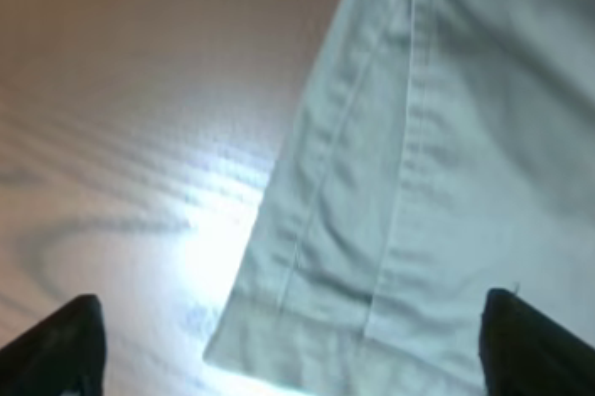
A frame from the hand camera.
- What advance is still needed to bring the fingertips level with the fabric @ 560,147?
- Close to 11.8 cm.
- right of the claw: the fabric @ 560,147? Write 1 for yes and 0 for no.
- 1
